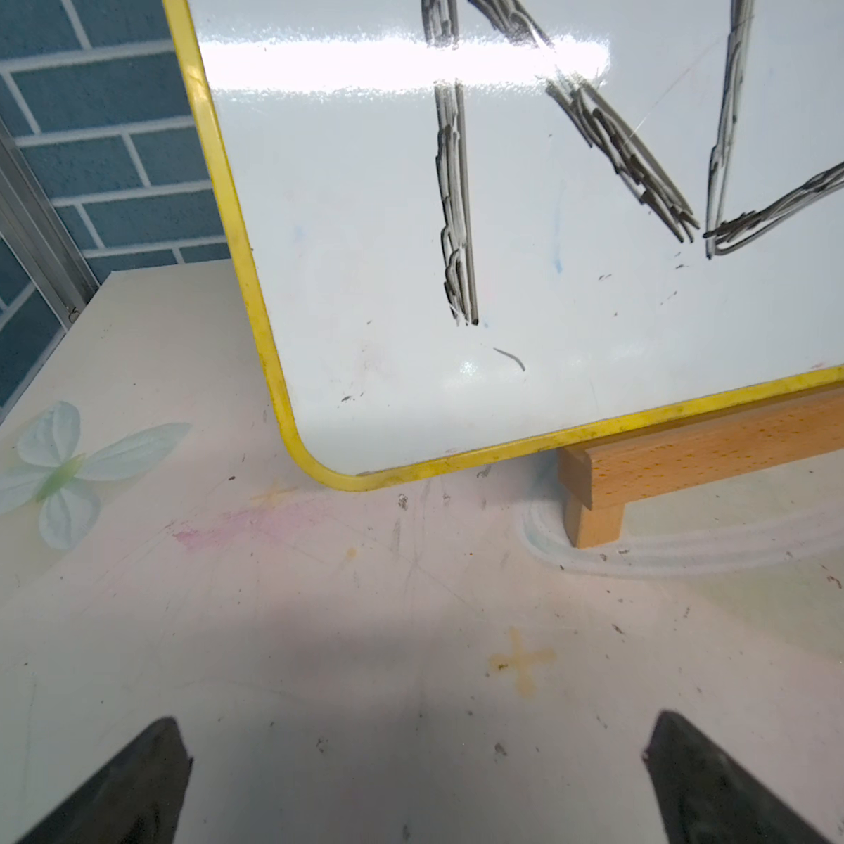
What's the camera's distance to the wood block located at (662, 458) (millimeters)?
I'd estimate 157 millimeters.
How much should the hand move up or down, in its own frame, to line up with the wood block located at (662, 458) (millimeters)?
Estimate: 15 millimeters up.
I need to center on the wood block located at (662, 458). Shift left or right?
Right!
